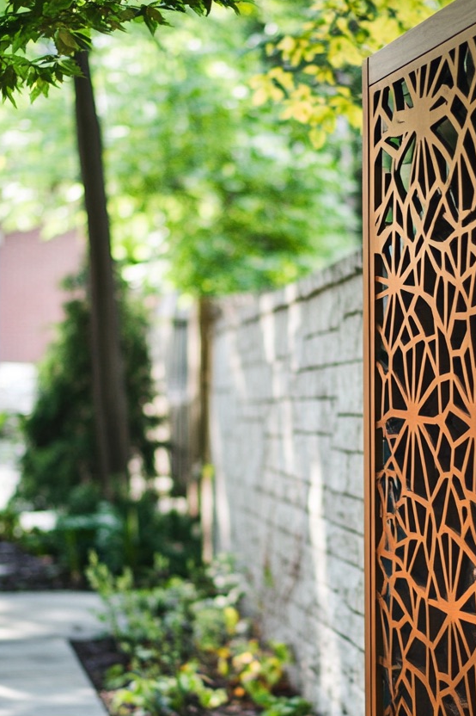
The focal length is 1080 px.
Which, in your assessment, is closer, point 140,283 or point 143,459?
point 143,459

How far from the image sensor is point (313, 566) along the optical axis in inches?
198

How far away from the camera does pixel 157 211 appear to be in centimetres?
1230

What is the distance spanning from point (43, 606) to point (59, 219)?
7626 millimetres

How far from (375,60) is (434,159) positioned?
638 millimetres

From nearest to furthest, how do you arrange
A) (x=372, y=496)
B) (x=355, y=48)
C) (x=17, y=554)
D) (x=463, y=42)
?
(x=463, y=42), (x=372, y=496), (x=355, y=48), (x=17, y=554)

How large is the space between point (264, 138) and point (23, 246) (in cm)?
1536

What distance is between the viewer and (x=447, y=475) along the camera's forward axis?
292 centimetres

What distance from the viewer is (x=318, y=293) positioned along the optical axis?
514 centimetres

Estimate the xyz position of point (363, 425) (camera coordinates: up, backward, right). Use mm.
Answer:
(-242, -3840, 448)

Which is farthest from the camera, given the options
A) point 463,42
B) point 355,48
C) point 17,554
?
point 17,554

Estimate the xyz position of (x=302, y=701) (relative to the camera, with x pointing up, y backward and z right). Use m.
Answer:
(-1.59, -4.89, 0.30)

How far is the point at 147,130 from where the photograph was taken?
1174 cm

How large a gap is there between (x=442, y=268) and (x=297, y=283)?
2.61 m

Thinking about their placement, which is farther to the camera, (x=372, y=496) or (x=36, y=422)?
(x=36, y=422)

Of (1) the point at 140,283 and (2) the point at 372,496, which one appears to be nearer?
(2) the point at 372,496

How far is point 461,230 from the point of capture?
2840 millimetres

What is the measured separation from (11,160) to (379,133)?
409 inches

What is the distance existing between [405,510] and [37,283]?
23909 mm

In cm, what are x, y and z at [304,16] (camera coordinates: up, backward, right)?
(287, -925, 57)

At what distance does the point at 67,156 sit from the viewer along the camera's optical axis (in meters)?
12.5

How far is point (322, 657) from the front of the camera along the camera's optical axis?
477cm

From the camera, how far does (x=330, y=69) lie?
21.0 feet
